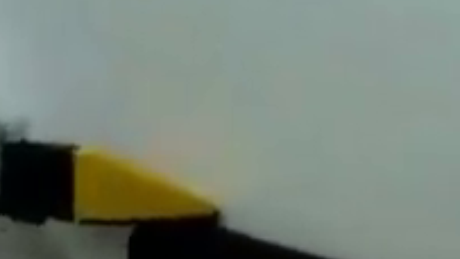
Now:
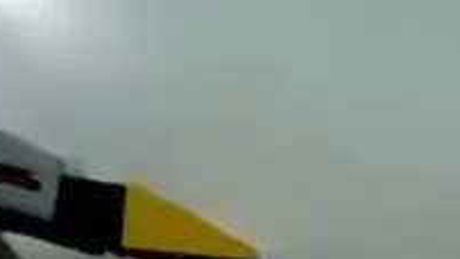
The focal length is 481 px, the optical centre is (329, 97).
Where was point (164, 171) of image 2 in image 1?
[122, 82]
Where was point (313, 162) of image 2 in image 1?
[280, 93]
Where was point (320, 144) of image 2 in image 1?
[288, 72]
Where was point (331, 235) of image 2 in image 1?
[296, 180]
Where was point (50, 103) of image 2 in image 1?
out of view
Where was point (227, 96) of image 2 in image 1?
out of view
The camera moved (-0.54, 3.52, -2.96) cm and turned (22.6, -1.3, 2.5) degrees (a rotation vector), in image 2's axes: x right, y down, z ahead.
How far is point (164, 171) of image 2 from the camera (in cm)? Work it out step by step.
Same point in image 1: (122, 82)
Lens distortion: too large to triangulate
Estimated depth ≈ 20.0 cm
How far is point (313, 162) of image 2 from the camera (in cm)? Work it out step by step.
Same point in image 1: (280, 93)
Lens distortion: small
With the camera's turn undone = (280, 93) rotated by (-22.6, 1.3, -2.5) degrees = (292, 294)
Parallax in y = 294 − 162 = 132 px
Pixels from centre = 294 − 97 = 197 px
Depth = (focal length × move down − pixels from centre × move ahead) / parallax = (481 × 3.52 − 197 × (-2.96)) / 132 = (1693.12 − (-583.12)) / 132 = 2276.24 / 132 = 17.2 cm
